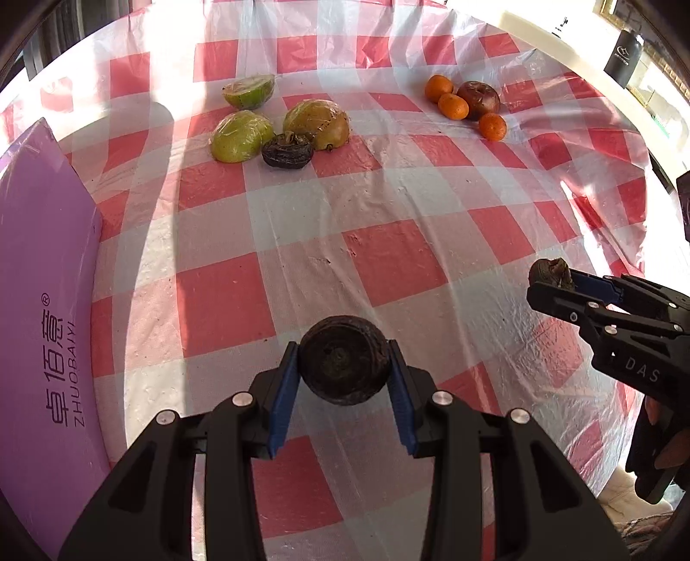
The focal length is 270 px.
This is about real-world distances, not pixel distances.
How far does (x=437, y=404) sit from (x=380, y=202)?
0.511 feet

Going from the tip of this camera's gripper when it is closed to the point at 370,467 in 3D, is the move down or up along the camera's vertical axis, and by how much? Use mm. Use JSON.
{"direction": "down", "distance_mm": 61}

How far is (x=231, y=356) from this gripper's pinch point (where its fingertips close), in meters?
0.061

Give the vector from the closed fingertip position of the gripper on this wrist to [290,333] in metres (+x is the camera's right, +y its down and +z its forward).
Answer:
(-0.029, -0.008, 0.012)

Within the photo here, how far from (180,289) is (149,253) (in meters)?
0.044

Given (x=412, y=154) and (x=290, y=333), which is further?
(x=412, y=154)

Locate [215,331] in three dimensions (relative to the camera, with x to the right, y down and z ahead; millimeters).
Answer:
(-73, 27, 137)

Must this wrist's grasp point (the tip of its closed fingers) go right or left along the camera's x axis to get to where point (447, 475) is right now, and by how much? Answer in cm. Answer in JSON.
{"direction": "right", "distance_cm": 2.5}

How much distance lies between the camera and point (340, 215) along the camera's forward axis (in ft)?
0.599

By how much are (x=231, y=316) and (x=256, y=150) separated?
0.480ft

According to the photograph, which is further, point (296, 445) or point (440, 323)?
point (440, 323)

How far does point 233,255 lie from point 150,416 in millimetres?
114

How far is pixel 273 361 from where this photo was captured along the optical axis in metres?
0.134

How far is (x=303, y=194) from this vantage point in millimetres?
188

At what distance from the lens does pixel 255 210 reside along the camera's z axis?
17.7 cm

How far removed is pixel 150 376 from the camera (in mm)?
118

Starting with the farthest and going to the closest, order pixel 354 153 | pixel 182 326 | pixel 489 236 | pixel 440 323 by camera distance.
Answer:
pixel 354 153, pixel 489 236, pixel 440 323, pixel 182 326

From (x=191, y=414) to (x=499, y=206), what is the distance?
0.291 meters

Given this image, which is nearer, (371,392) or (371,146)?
(371,392)

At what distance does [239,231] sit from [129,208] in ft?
0.390

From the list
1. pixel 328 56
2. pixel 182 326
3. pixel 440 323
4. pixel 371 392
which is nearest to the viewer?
pixel 371 392

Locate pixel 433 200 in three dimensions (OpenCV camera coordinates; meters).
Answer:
(0.074, -0.070, 0.203)

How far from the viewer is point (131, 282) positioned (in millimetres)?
141

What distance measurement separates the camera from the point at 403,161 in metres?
0.222

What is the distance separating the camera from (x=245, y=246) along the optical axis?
163mm

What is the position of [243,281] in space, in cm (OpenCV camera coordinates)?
(-6.0, -0.2, 15.2)

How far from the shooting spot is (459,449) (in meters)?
0.055
